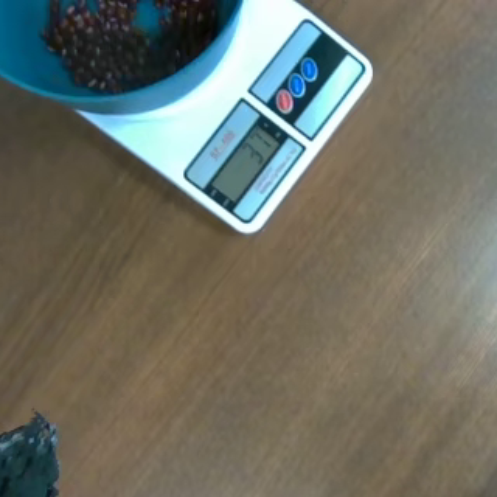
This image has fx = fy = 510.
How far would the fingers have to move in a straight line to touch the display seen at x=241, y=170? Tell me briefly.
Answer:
27.4 cm.
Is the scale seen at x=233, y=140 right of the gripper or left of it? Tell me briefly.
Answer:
Easy: left.
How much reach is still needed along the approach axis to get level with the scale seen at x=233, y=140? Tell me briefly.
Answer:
28.0 cm more.
